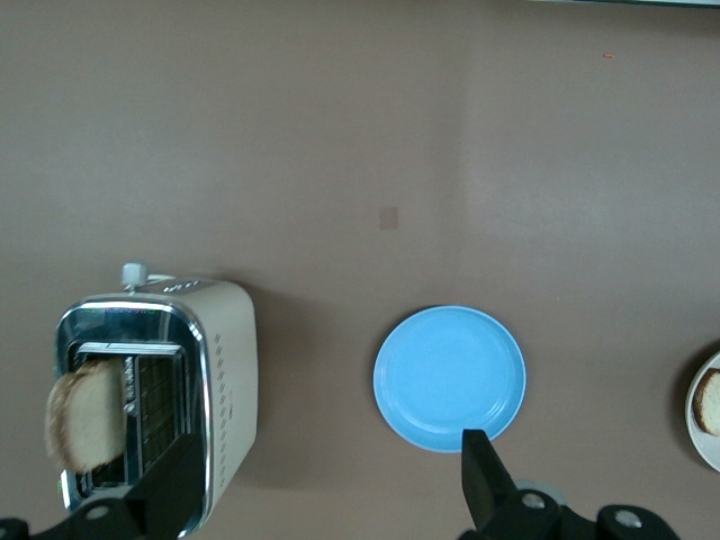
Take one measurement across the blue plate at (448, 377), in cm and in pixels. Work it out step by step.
True span ≈ 19.7 cm
Edge pixels: (378, 405), (518, 350)
Span in the image = sqrt((518 - 378)^2 + (405 - 350)^2) = 150 px
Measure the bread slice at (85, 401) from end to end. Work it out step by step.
True span ≈ 10.0 cm
Edge pixels: (85, 362), (85, 471)
Span in the image = 471 - 362 = 109 px
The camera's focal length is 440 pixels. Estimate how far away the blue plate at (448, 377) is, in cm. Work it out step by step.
Distance from the camera = focal length * true span / span in the image = 440 * 19.7 / 150 = 57.8 cm
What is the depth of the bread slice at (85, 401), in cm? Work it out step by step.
Distance from the camera = focal length * true span / span in the image = 440 * 10.0 / 109 = 40.4 cm
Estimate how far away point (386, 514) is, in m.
0.615
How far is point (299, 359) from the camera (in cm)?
59.5
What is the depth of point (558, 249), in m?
0.567
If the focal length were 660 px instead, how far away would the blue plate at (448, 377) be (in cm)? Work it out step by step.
Distance from the camera = focal length * true span / span in the image = 660 * 19.7 / 150 = 86.7 cm
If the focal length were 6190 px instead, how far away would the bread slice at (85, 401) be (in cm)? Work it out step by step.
Distance from the camera = focal length * true span / span in the image = 6190 * 10.0 / 109 = 567.9 cm
